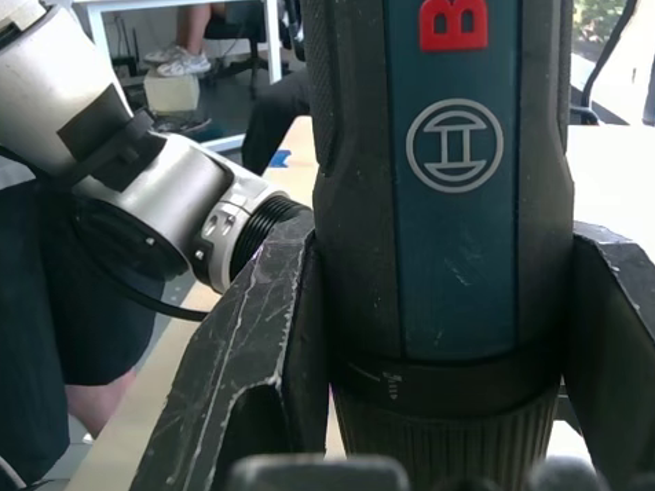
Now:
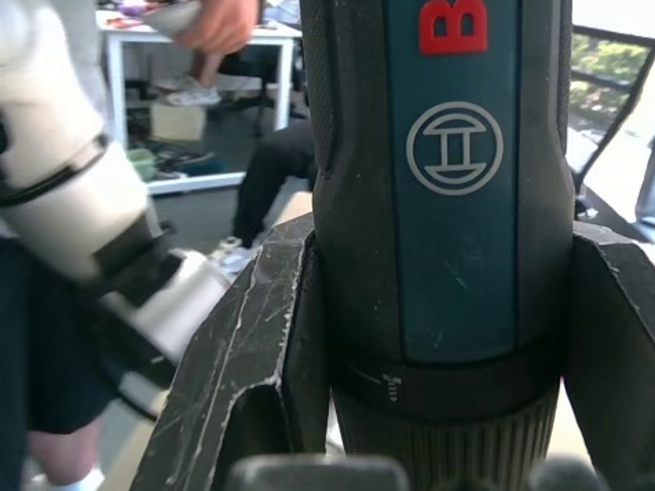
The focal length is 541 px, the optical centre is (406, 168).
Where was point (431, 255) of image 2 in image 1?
moved
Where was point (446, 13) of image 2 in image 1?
moved
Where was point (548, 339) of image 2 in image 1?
on the gripper
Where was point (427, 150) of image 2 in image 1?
moved
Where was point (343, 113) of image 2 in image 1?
on the gripper
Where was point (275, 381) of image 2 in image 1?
on the gripper
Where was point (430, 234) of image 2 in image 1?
moved
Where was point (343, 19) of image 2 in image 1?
on the gripper
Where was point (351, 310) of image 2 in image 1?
on the gripper
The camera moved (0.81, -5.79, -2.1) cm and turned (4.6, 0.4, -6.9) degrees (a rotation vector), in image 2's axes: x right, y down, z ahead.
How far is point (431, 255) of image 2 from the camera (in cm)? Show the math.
Same point in image 1: it moved, so can't triangulate
Estimated depth ~ 7.0 cm
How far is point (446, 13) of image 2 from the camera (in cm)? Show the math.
Same point in image 1: it moved, so can't triangulate
Estimated depth ~ 6.2 cm
